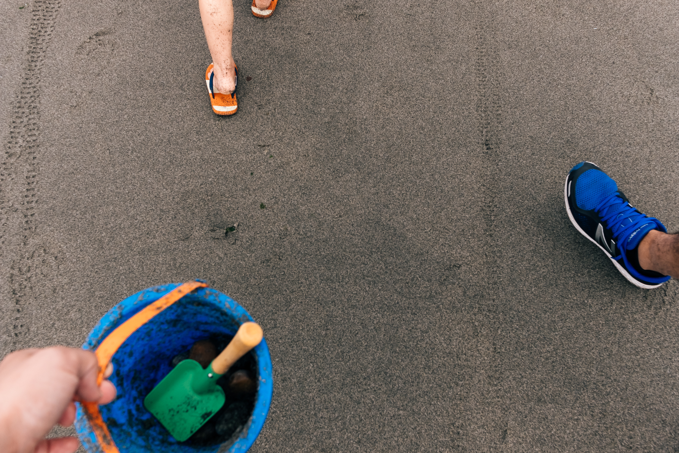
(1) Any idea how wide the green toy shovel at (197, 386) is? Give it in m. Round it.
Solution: Roughly 0.06 metres
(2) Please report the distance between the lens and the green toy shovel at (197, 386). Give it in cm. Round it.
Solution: Roughly 37 centimetres
